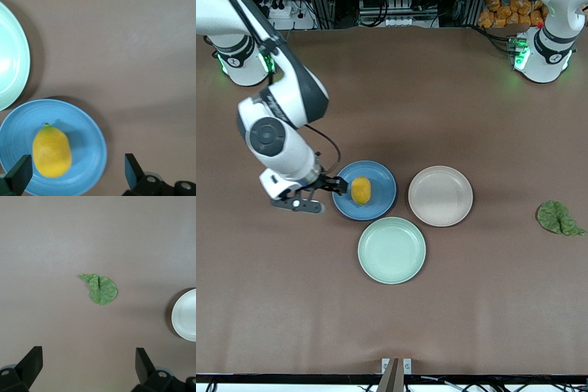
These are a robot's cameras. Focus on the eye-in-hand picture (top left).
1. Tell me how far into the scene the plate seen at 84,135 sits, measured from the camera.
27 cm from the camera.
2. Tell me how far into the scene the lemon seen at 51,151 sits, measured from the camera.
23 cm from the camera.
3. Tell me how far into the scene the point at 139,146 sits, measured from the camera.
29 cm from the camera.
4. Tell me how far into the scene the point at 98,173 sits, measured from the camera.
28 cm from the camera.
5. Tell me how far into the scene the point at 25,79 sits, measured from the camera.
24 cm from the camera.
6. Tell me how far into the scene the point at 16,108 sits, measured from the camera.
25 cm from the camera.
